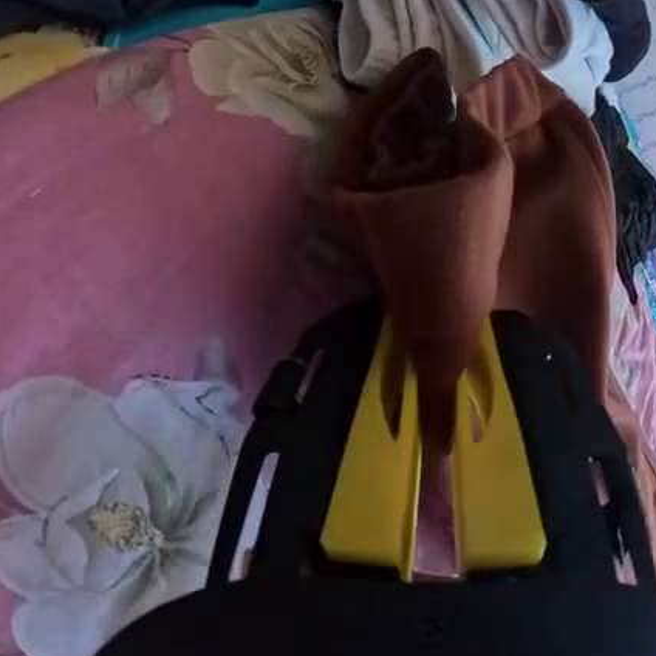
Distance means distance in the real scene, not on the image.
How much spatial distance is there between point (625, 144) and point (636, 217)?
294 mm

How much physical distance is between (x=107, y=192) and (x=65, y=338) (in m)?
0.058

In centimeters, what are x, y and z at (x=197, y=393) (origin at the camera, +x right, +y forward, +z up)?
(-5.1, 16.8, -2.5)

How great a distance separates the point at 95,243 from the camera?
0.157 metres

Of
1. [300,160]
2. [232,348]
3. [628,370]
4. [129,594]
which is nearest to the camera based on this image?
[129,594]

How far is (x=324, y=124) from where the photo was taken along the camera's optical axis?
0.247 m

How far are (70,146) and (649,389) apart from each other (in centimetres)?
77.2

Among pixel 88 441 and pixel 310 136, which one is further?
pixel 310 136

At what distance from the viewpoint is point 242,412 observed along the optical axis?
0.177 m

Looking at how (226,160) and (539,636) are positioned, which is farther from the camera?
(226,160)

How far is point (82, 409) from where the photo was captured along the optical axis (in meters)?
0.145

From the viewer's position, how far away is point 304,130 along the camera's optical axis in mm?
233

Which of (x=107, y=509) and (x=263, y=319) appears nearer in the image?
(x=107, y=509)

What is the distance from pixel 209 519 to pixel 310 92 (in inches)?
9.29

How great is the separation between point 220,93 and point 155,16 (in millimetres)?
60

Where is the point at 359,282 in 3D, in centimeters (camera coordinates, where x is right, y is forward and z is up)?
(1.6, 23.0, 2.4)

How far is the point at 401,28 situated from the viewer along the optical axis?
0.792 feet

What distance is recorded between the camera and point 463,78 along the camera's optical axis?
0.802 ft

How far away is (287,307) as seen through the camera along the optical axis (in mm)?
200

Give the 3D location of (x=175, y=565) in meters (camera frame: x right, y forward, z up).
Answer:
(-0.060, 0.149, -0.087)

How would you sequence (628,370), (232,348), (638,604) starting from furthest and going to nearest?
(628,370)
(232,348)
(638,604)

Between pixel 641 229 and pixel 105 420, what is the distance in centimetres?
106.3

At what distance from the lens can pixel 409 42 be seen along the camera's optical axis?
242mm
